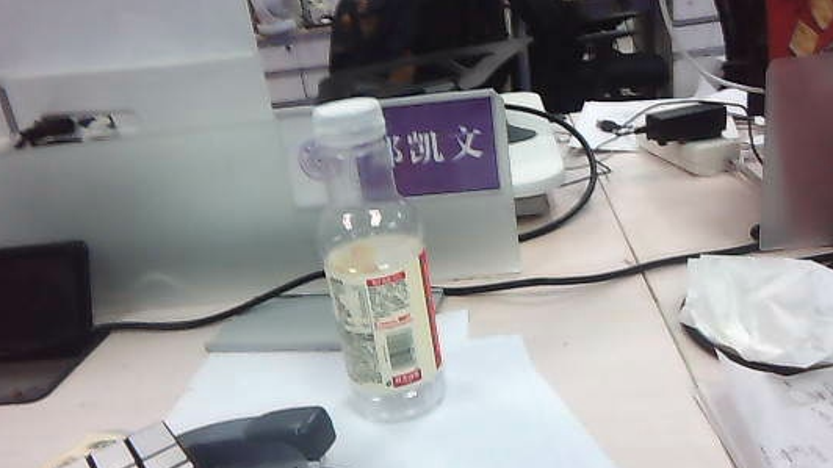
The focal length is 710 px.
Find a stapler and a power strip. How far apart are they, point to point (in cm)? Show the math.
Stapler: pixel (256, 462), depth: about 38.7 cm
Power strip: pixel (702, 157), depth: about 81.2 cm
Difference across the image: about 45.1 cm
Depth difference = 81.2 - 38.7 = 42.5 cm
Distance = sqrt(difference across the image^2 + depth difference^2) = sqrt(45.1^2 + 42.5^2) = 62.0 cm
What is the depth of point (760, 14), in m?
0.584
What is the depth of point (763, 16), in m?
0.572
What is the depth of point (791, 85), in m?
0.560
